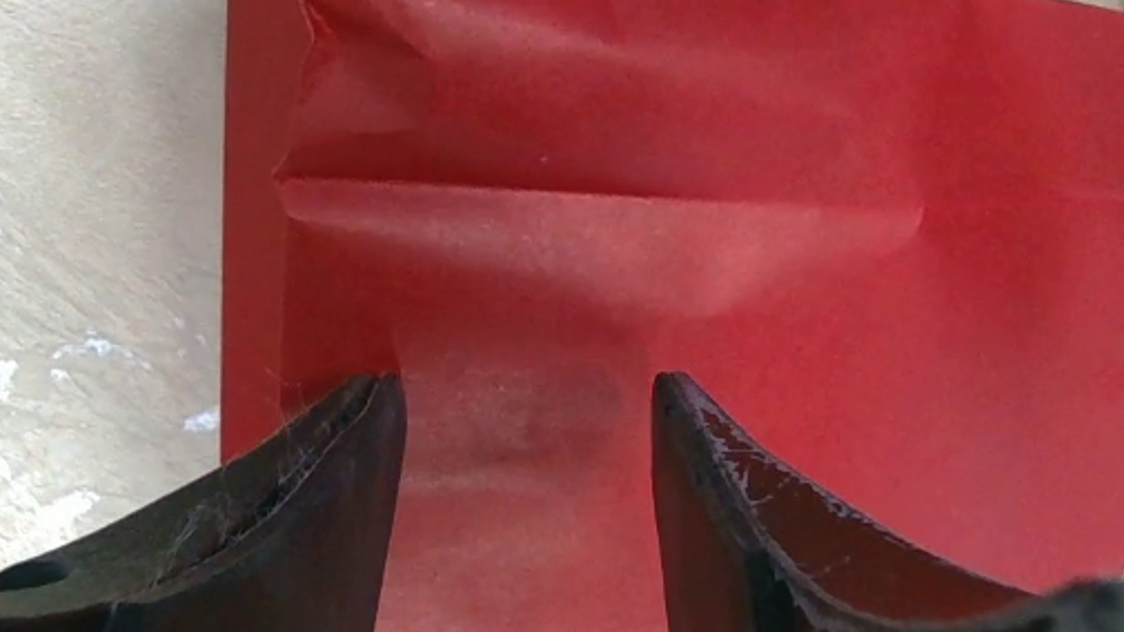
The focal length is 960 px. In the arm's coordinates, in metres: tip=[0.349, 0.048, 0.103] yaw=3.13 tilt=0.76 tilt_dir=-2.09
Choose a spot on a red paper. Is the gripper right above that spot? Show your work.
Red paper: pixel (855, 192)
Where the gripper would land: (490, 359)
Gap right in the picture ≈ 0.074 m
Gap up in the picture ≈ 0.025 m
Picture right, in the arm's axes = (cos(yaw), sin(yaw)) = (cos(3.13), sin(3.13)) = (-1.000, 0.012)
Picture up, in the arm's axes = (-sin(yaw), cos(yaw)) = (-0.012, -1.000)
Move = gap right * picture right + gap up * picture up = 0.074 * (-1.000, 0.012) + 0.025 * (-0.012, -1.000) = (-0.074, -0.024) m
New position = tip + move = (0.349, 0.048) + (-0.074, -0.024) = (0.275, 0.024) m
Length of the move = sqrt((-0.074)^2 + (-0.024)^2) = 0.078 m
Lined up (within 0.02 m)? 0.078 >= 0.02, so no
